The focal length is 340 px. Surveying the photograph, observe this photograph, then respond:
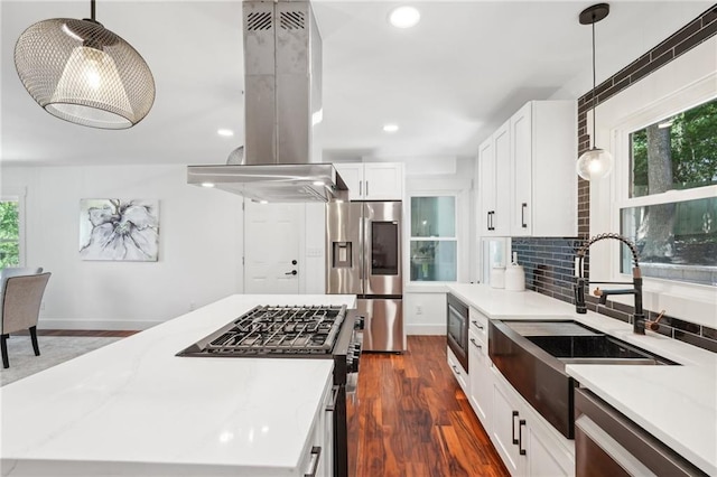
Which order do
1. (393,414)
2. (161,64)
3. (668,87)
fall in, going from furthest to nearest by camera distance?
(393,414) → (161,64) → (668,87)

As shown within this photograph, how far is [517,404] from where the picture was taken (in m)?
1.76

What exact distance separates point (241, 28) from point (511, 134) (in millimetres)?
1985

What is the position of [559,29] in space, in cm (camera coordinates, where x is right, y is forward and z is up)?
(106, 180, 110)

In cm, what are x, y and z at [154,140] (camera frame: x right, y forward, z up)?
(-232, 387, 111)

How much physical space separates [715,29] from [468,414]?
2.63 metres

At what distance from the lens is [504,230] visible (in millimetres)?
2787

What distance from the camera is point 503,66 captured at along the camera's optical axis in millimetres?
2203

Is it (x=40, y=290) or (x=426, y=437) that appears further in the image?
(x=40, y=290)

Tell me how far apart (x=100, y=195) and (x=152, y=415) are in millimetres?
5667

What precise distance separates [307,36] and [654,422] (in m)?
1.91

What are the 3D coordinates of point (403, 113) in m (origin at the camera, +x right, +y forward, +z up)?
(0.40, 3.03, 1.11)

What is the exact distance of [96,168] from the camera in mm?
5223

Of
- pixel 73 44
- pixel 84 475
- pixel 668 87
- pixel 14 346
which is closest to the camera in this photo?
pixel 84 475

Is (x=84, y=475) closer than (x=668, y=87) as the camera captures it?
Yes

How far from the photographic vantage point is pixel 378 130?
3496 mm

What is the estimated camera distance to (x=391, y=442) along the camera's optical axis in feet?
7.55

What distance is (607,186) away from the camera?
2.08 meters

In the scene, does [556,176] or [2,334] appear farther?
[2,334]

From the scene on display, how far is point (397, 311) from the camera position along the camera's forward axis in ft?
13.2

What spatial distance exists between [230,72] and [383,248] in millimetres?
2465

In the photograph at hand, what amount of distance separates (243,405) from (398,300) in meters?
3.25

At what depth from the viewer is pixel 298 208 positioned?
196 inches
